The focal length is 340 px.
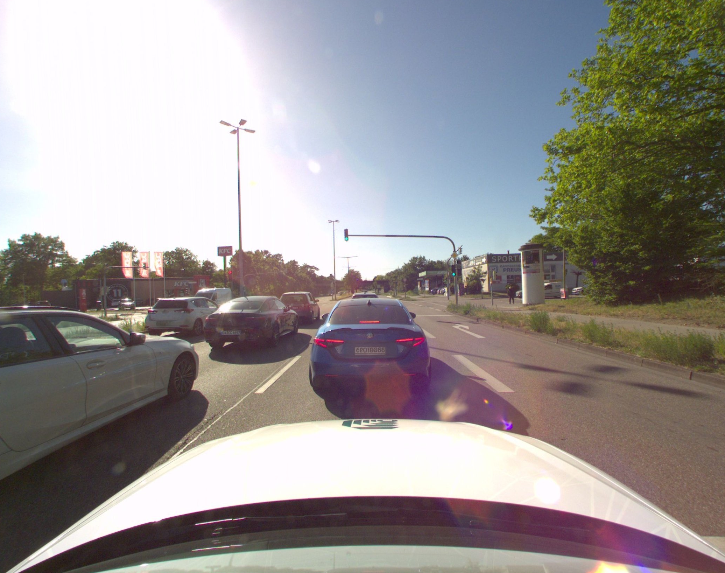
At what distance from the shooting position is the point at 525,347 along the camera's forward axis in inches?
358

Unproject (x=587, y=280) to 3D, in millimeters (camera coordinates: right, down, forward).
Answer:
(10989, -263, 16466)

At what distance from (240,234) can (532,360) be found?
77.3 feet

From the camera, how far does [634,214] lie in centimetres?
1380

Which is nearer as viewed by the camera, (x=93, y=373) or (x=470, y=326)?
(x=93, y=373)

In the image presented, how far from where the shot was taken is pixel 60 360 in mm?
3095

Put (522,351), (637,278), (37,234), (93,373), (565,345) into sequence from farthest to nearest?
(37,234), (637,278), (565,345), (522,351), (93,373)

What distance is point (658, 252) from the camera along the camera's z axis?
1267cm

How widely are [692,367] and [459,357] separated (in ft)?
13.1

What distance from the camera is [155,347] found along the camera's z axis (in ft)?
14.5

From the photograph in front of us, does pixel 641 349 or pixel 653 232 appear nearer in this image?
pixel 641 349

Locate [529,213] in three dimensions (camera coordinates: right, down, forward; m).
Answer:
(12.54, -5.41, 25.41)

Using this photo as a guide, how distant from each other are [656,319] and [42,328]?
50.6 feet

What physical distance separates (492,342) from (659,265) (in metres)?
9.85

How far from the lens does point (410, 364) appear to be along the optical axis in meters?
4.60

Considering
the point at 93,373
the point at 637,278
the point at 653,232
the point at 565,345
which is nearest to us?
the point at 93,373

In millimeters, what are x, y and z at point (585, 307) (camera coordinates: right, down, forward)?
(10580, 1002, 15967)

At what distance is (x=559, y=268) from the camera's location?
2151 inches

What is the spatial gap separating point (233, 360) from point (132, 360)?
13.1 feet

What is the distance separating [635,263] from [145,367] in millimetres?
16933

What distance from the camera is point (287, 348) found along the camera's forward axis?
9201 millimetres

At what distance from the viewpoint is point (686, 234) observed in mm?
13309

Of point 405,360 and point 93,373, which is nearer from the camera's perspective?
point 93,373
